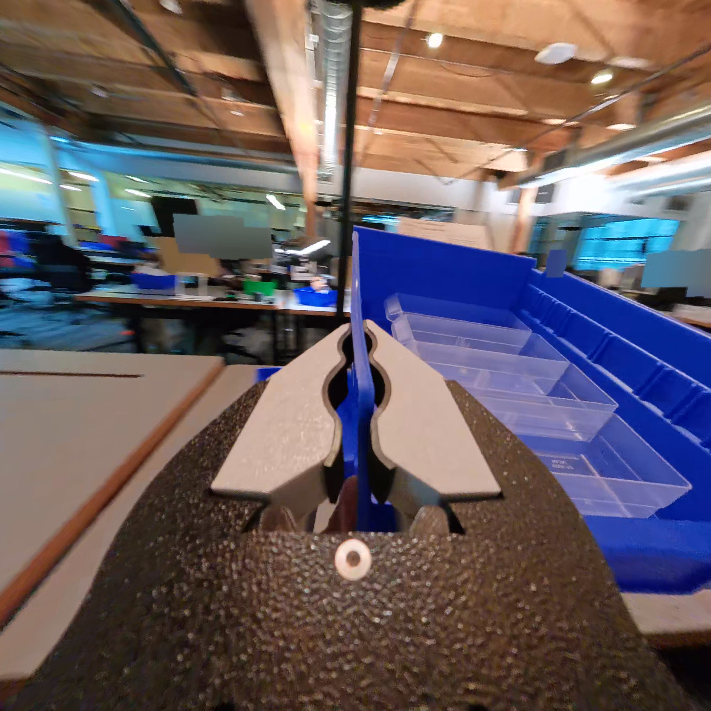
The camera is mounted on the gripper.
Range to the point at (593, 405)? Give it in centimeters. Estimated at 21.2 cm.
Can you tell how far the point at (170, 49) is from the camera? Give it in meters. Roughly 3.506 m.
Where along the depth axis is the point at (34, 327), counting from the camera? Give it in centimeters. The camera is 343.1 cm from the point at (34, 327).
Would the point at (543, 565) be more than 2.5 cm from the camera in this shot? Yes
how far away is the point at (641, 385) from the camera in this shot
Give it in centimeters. Its depth is about 20.8 cm.
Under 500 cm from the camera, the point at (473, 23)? Yes
